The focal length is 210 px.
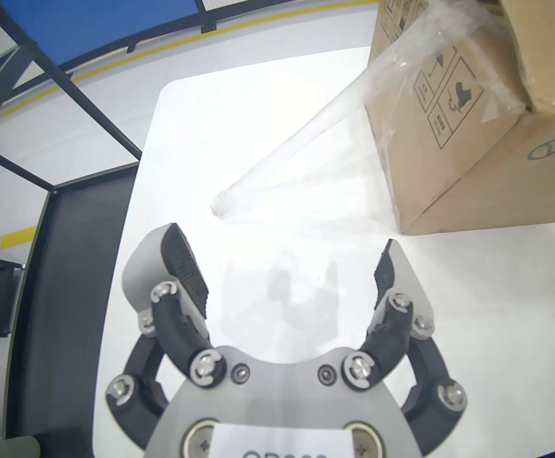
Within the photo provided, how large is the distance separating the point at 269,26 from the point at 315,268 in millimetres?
2174

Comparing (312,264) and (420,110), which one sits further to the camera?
(312,264)

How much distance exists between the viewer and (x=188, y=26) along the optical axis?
169.9cm

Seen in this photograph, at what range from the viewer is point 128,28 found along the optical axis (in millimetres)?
1598

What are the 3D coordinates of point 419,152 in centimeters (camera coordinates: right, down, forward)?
(11.9, -6.6, 17.6)

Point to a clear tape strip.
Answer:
(304, 134)

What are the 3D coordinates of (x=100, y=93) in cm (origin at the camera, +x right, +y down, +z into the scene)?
(-143.5, -107.3, 152.2)

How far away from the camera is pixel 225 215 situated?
269 mm

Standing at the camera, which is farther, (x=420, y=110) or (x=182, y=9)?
(x=182, y=9)

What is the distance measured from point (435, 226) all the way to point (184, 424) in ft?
0.796

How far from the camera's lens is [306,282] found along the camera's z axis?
0.736 ft

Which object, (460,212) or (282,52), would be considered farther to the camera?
(282,52)

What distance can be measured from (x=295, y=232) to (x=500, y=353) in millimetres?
231

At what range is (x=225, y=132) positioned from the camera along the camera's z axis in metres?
0.327

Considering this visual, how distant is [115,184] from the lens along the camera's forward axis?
596 millimetres

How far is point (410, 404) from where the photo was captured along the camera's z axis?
0.066m

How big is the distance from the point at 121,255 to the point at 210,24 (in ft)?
7.823

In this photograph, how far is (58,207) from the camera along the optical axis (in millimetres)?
591
